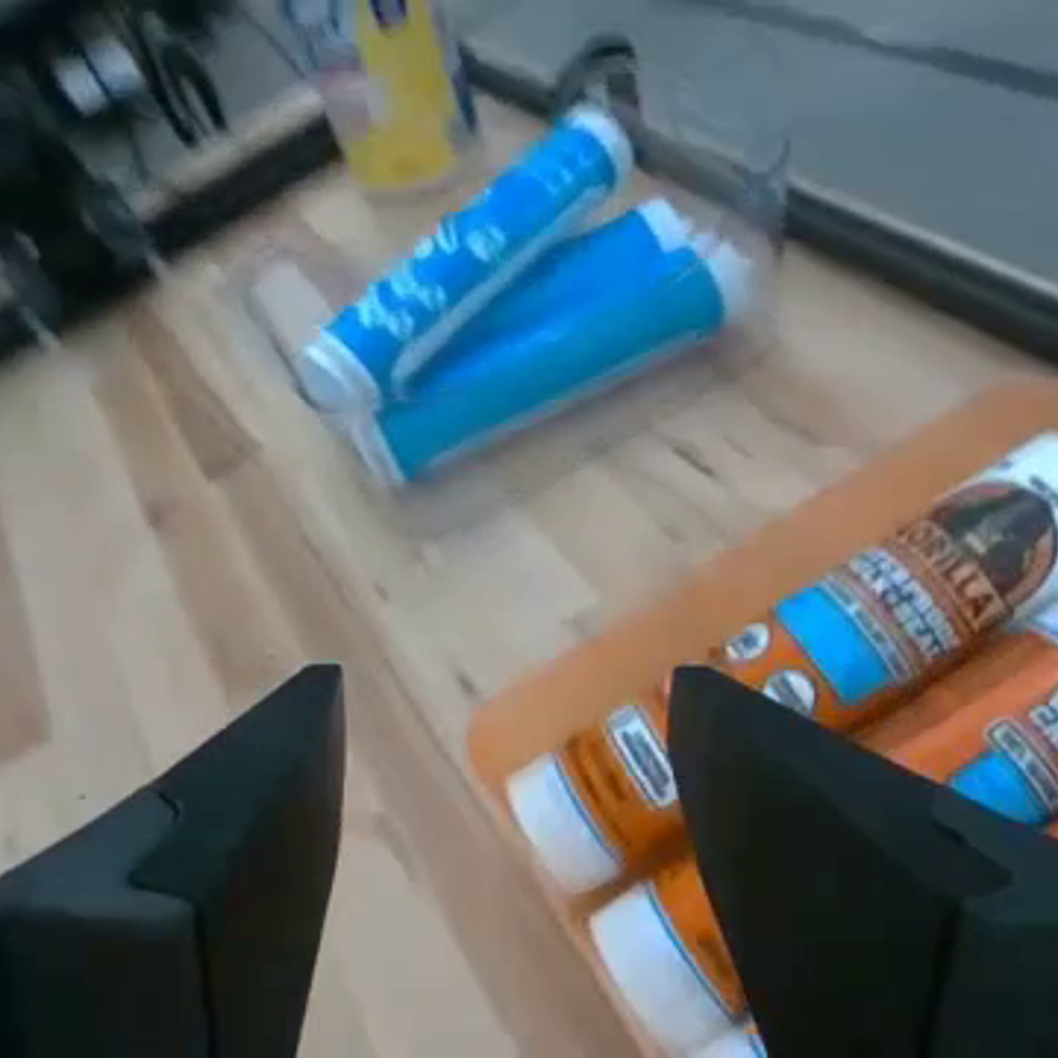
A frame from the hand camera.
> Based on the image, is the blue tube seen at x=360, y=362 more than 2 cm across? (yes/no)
yes
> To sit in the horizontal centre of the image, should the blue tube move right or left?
right
